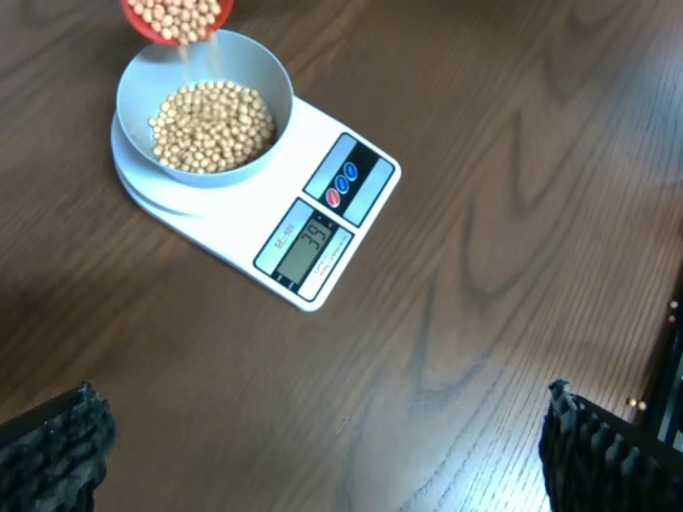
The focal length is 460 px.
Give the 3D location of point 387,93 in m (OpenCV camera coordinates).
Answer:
(0.044, -0.155, 0.441)

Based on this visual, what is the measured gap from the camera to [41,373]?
324 millimetres

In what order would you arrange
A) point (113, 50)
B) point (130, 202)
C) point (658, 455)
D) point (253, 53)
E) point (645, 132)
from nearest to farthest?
point (658, 455)
point (253, 53)
point (130, 202)
point (113, 50)
point (645, 132)

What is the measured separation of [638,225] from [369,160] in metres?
0.263

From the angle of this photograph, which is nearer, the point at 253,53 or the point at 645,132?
the point at 253,53

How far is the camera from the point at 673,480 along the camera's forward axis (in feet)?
0.214

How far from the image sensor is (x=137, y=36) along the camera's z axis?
16.60 inches

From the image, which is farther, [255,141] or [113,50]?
[113,50]

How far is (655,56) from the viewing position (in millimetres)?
506

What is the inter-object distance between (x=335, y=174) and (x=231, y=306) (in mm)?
136

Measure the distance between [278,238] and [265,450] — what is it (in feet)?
0.512

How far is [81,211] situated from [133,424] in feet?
0.564

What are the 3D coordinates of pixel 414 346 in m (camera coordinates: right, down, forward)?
(0.058, 0.072, 0.369)

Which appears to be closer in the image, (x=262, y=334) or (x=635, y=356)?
(x=262, y=334)

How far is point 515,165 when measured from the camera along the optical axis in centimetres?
43.6

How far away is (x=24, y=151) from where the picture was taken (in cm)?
37.3

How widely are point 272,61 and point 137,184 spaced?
0.134m

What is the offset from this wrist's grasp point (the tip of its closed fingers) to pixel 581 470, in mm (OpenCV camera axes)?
(48, 6, -8)

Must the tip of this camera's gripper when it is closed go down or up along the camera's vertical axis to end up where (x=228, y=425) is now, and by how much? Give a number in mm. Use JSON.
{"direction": "down", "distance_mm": 89}

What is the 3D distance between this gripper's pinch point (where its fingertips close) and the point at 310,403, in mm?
262

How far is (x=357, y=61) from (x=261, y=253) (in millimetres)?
223

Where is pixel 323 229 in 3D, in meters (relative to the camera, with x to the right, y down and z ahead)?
(-0.014, -0.021, 0.370)

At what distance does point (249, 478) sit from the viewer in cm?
32.3

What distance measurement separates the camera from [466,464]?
1.141 feet

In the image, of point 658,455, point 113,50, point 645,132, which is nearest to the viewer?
point 658,455

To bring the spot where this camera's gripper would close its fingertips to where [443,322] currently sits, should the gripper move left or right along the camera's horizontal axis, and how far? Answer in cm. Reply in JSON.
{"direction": "right", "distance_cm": 8.6}

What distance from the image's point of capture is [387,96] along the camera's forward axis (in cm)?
44.0
